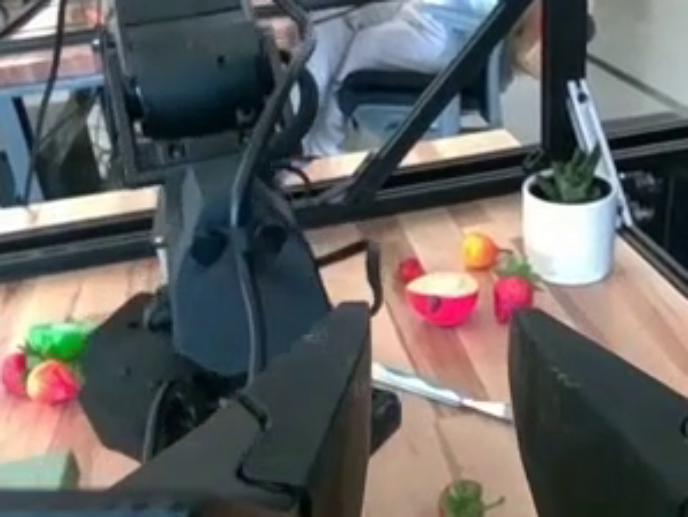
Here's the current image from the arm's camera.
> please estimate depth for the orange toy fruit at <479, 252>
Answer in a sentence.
The camera is separated from the orange toy fruit at <479, 252> by 64.6 centimeters.
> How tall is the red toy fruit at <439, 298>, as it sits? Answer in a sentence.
As it sits, the red toy fruit at <439, 298> is 2.6 centimeters tall.
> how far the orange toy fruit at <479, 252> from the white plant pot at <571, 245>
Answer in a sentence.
As the crow flies, the orange toy fruit at <479, 252> to the white plant pot at <571, 245> is 8.2 centimeters.
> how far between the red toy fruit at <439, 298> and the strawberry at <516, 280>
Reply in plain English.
Straight-line distance, the red toy fruit at <439, 298> to the strawberry at <516, 280>: 6.3 centimeters.
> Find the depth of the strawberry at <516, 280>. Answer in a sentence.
The estimated depth of the strawberry at <516, 280> from the camera is 58.0 centimeters.
